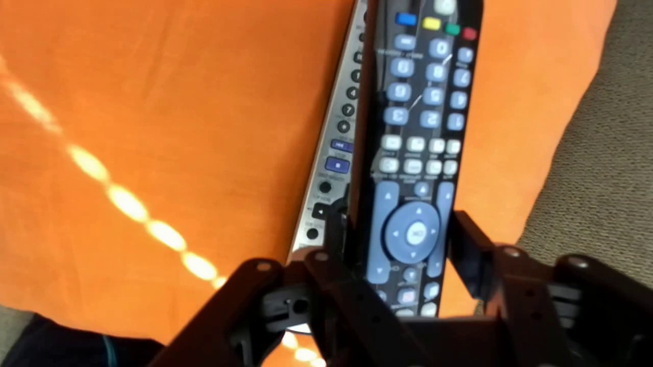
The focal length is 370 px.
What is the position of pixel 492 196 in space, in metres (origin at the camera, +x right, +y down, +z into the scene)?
(0.108, 0.007, 0.249)

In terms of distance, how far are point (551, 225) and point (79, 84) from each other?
364mm

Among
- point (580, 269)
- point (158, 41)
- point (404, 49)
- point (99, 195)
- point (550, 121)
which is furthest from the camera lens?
point (550, 121)

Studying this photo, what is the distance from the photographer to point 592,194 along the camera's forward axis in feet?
1.037

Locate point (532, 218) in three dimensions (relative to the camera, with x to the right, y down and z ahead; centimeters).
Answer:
(18.8, 3.0, 34.6)

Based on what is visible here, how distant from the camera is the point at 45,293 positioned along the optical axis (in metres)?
0.242

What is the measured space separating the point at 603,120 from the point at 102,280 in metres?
0.397

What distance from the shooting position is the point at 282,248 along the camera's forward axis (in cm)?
22.6

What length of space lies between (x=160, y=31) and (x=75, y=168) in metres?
0.087

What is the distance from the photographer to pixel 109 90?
0.609ft

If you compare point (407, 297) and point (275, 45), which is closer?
point (407, 297)

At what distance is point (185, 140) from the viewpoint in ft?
0.649

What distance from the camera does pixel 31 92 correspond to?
0.608ft

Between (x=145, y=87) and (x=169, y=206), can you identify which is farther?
(x=169, y=206)

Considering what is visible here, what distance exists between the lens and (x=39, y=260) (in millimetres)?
229

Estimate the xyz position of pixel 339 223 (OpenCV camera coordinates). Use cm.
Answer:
(0.4, 1.5, 15.2)

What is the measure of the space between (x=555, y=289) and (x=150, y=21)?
0.654ft

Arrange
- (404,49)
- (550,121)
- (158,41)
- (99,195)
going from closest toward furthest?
(404,49) → (158,41) → (99,195) → (550,121)

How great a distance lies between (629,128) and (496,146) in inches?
6.07

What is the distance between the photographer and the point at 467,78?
0.146 metres

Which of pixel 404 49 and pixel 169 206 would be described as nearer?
pixel 404 49

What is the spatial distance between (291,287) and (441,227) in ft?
0.231

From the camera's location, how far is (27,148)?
7.76 inches
